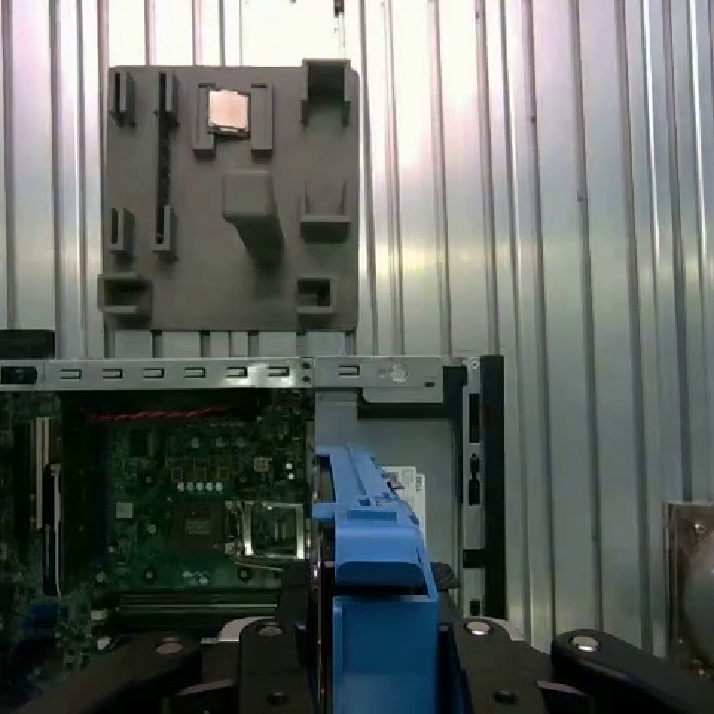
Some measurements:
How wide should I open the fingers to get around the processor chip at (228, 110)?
1.3 inches.
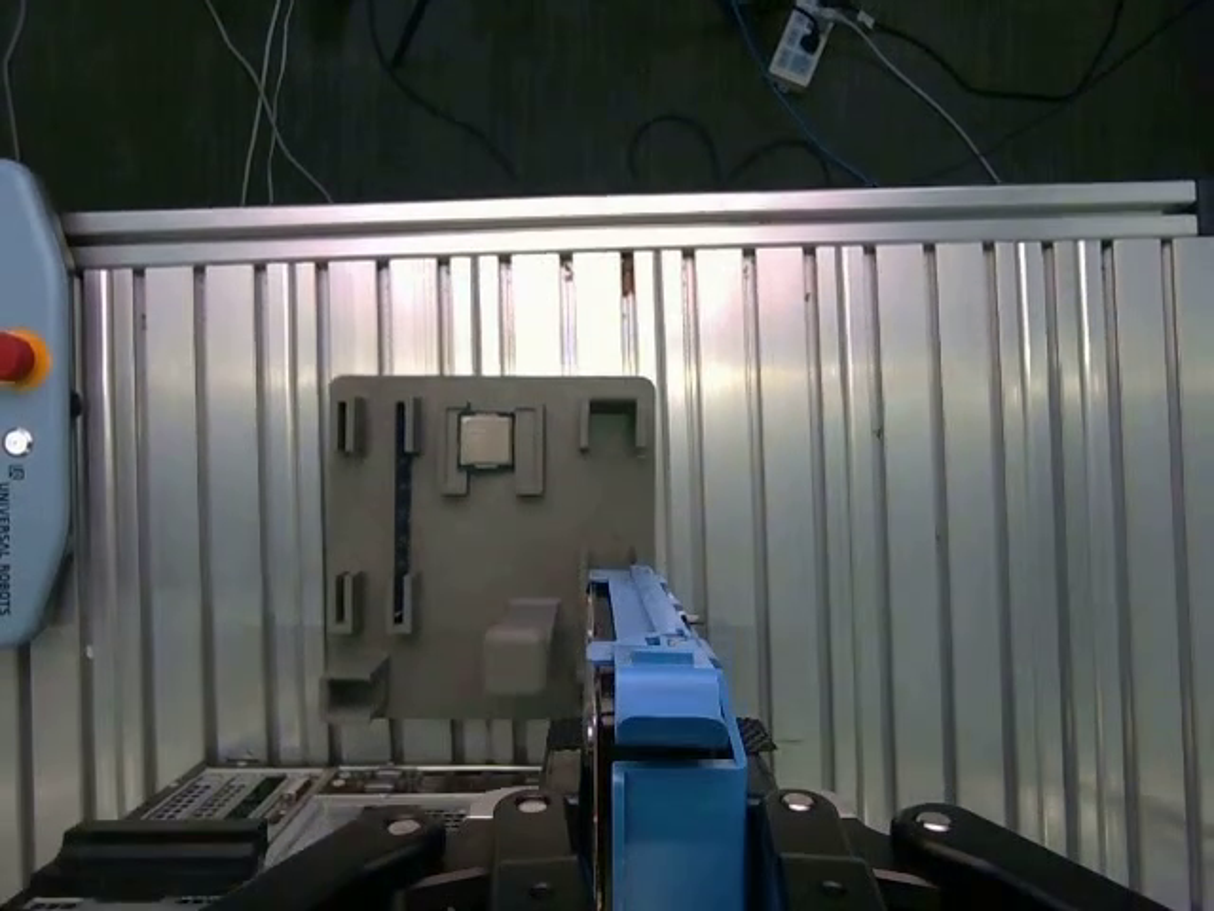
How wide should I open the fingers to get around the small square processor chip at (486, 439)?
1.3 inches.
